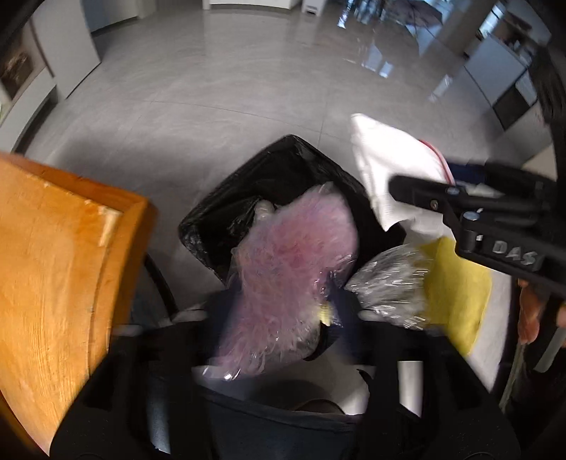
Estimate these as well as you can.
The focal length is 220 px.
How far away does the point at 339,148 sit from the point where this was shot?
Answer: The depth is 26.6 in.
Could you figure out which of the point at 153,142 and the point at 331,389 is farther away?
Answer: The point at 153,142 is the farther one.
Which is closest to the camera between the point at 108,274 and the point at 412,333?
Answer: It's the point at 412,333.
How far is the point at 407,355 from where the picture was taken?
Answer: Roughly 2.3 in from the viewpoint.
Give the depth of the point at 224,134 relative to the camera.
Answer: Roughly 25.1 in from the viewpoint.
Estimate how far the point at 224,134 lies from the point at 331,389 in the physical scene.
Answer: That's roughly 32.0 in.
